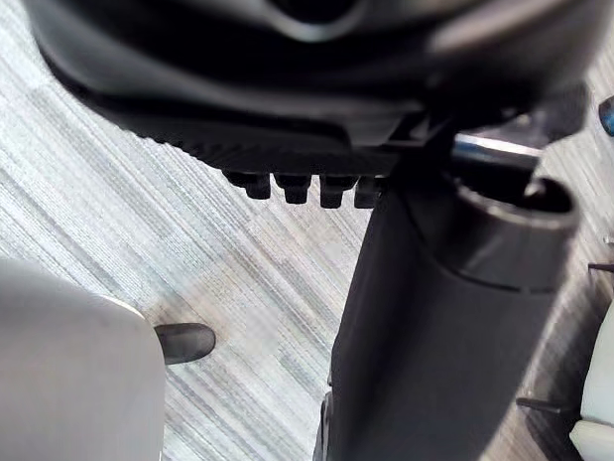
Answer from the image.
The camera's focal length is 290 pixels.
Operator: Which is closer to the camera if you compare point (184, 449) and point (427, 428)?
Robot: point (427, 428)
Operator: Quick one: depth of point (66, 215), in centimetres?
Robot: 50.7 centimeters
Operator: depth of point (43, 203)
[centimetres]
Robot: 49.9 centimeters
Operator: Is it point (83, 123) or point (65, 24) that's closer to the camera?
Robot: point (65, 24)
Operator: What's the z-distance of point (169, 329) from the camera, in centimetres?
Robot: 50.6 centimeters
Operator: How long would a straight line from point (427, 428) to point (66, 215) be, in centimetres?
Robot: 61.9 centimeters
